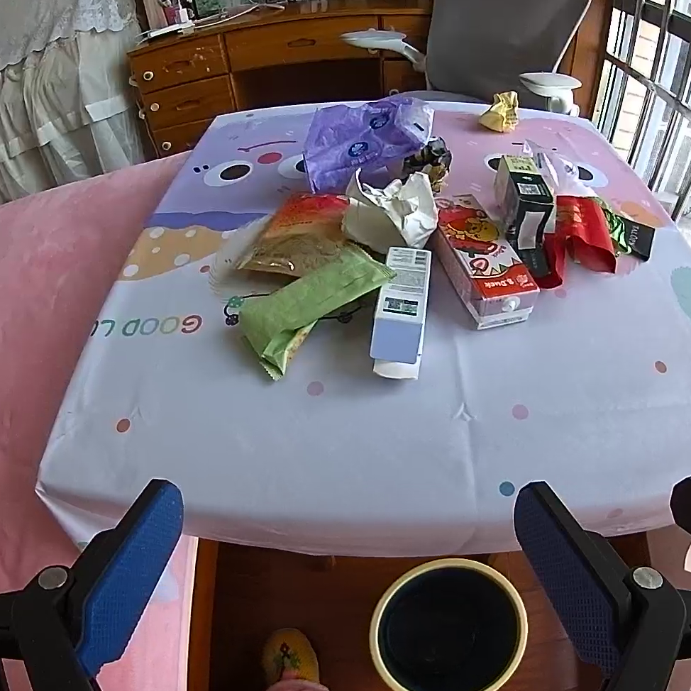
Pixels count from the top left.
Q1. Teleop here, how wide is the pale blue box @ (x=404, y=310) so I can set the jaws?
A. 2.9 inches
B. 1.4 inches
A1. B

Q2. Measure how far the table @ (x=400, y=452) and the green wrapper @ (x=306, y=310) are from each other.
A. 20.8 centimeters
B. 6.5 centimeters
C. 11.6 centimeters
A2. C

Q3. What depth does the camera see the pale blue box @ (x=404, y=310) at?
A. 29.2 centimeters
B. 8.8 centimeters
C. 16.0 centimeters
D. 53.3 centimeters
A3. A

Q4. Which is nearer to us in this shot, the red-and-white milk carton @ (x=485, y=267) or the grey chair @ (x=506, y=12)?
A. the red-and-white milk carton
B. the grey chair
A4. A

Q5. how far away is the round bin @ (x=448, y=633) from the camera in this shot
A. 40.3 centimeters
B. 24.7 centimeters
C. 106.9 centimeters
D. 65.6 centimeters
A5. D

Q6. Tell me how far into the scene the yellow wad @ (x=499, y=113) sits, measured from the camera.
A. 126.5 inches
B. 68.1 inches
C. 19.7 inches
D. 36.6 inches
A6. C

